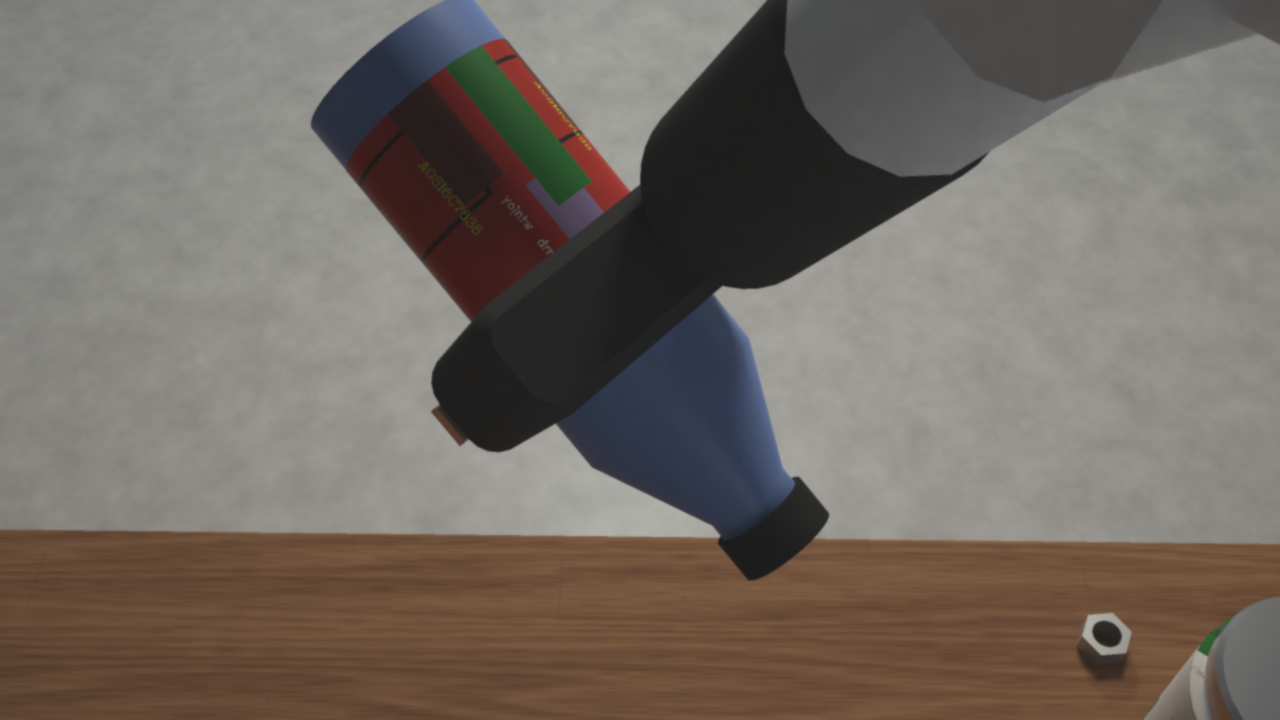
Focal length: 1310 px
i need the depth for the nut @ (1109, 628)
about 0.59 m
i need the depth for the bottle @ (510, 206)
about 0.34 m
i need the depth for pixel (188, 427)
about 1.70 m
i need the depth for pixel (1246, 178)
about 1.98 m
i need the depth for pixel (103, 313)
about 1.82 m
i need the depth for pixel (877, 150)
about 0.19 m
